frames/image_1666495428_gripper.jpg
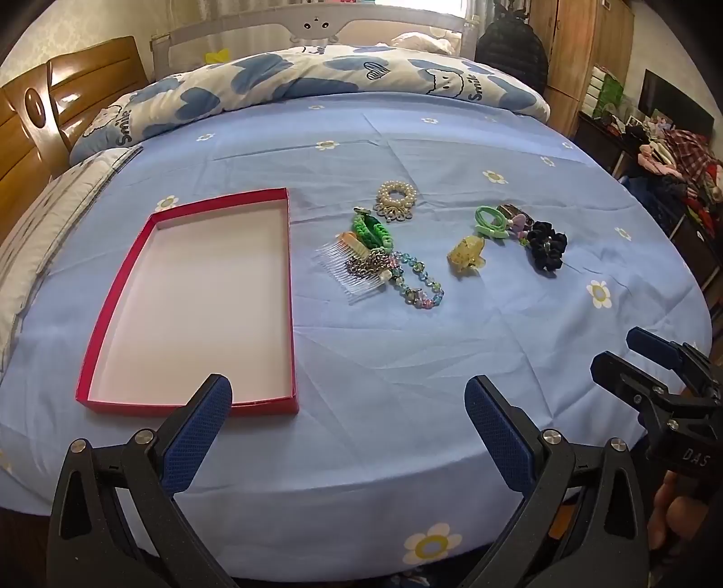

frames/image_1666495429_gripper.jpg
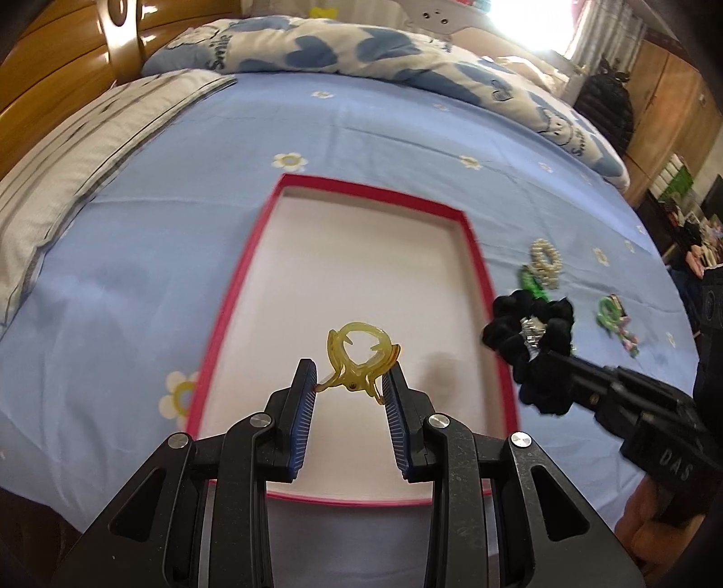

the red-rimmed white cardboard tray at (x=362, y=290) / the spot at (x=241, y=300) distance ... 10 cm
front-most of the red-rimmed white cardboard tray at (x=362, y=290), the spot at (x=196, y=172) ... the red-rimmed white cardboard tray at (x=362, y=290)
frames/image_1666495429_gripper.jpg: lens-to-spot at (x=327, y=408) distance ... 18 cm
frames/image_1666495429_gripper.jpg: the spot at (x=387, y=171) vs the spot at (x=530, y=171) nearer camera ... the spot at (x=387, y=171)
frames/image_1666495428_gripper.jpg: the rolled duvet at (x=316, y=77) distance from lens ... 69 cm
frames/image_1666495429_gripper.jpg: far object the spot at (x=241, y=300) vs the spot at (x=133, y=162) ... the spot at (x=133, y=162)
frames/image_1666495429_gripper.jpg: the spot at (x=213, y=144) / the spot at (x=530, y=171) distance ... 64 cm
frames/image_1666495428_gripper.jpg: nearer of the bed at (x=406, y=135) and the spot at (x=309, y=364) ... the spot at (x=309, y=364)
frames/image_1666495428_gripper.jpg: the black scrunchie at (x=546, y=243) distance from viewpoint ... 30 cm
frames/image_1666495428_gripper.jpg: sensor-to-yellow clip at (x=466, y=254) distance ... 27 cm
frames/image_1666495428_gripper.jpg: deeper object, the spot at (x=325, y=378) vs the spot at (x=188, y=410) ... the spot at (x=325, y=378)
